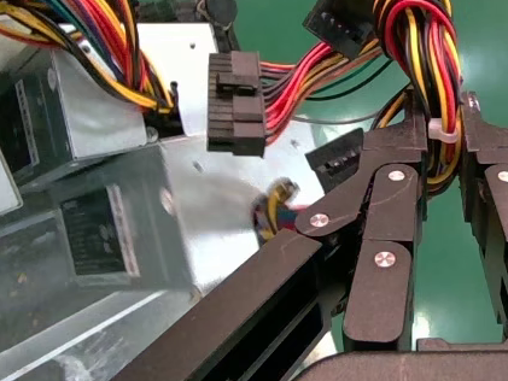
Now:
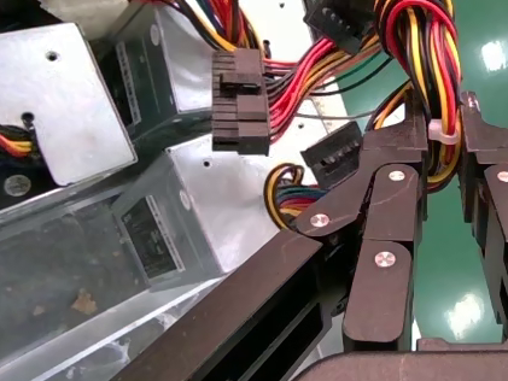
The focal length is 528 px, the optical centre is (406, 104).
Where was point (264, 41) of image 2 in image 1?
[171, 83]
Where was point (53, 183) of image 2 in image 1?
out of view
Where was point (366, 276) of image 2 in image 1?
on the gripper
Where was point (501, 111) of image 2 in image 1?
hidden
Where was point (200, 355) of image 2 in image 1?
on the gripper
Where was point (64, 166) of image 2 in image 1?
out of view
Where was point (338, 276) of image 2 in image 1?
on the gripper
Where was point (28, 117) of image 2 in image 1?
out of view
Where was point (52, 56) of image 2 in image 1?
out of view
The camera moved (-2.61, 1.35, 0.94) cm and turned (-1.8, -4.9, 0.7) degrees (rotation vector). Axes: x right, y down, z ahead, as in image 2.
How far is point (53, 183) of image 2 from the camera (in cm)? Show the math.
Match in image 1: out of view, so can't triangulate
Depth: about 19.9 cm
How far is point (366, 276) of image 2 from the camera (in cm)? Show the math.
Match in image 1: it moves with the camera, so can't triangulate
Depth: about 8.5 cm
